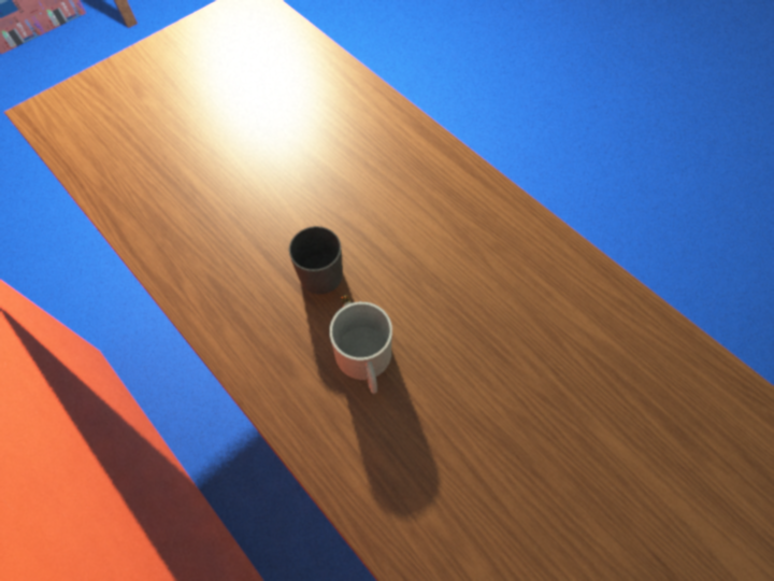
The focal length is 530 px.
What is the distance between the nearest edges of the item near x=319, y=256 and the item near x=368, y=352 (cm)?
7
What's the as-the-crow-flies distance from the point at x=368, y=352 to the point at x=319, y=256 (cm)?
19
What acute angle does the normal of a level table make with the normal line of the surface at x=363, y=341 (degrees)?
0
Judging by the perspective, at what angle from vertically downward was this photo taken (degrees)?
27
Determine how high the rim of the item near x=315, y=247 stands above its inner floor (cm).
8
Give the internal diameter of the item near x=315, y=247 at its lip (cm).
8
